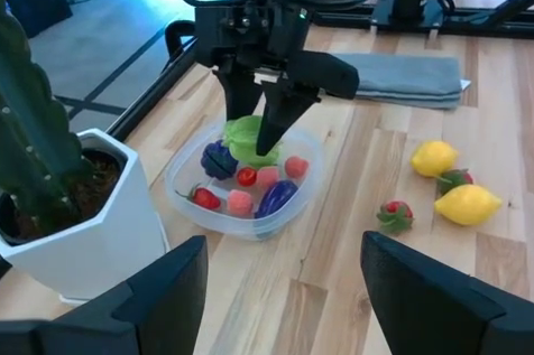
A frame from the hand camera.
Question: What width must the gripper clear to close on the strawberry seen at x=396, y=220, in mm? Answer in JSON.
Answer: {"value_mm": 33}

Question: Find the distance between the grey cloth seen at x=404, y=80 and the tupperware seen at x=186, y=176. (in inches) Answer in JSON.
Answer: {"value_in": 14.7}

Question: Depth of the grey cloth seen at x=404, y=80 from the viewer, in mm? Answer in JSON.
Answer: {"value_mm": 568}

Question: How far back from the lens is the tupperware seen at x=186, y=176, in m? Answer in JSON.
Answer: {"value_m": 0.466}

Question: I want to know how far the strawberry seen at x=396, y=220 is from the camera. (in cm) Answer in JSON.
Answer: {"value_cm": 38.3}

